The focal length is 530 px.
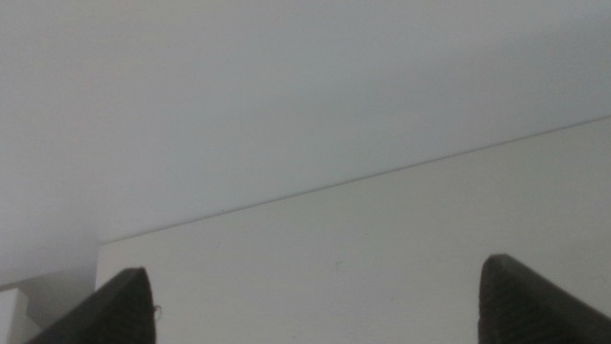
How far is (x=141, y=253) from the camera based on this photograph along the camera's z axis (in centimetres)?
69.6

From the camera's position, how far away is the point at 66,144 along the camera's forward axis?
58.8cm

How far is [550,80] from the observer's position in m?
0.64

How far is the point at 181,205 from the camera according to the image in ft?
2.25

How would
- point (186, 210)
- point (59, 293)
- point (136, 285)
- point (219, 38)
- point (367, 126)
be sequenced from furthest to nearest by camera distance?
point (59, 293) → point (186, 210) → point (367, 126) → point (219, 38) → point (136, 285)

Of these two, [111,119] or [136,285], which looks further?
[111,119]

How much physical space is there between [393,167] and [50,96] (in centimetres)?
41.2

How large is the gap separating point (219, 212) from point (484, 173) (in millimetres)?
345

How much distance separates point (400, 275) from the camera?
1.964ft

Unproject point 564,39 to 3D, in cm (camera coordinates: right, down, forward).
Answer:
(29.1, -14.9, 60.2)

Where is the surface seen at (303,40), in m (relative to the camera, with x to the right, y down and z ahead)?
(-0.002, -0.134, 0.549)

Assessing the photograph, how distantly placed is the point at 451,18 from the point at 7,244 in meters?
0.60

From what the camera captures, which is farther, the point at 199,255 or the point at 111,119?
the point at 199,255

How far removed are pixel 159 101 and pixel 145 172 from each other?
10.6cm

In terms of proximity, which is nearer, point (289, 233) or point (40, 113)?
point (40, 113)

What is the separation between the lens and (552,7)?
1.868 feet

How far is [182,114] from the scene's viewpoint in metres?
0.59

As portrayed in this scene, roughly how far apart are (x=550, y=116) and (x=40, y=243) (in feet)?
2.20

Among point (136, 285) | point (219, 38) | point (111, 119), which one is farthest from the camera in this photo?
point (111, 119)

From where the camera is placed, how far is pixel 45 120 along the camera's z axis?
563 mm

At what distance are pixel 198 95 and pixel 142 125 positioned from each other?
0.236 feet

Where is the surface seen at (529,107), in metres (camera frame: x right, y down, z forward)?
(0.279, -0.080, 0.667)

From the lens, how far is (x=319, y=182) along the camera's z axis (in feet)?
2.29
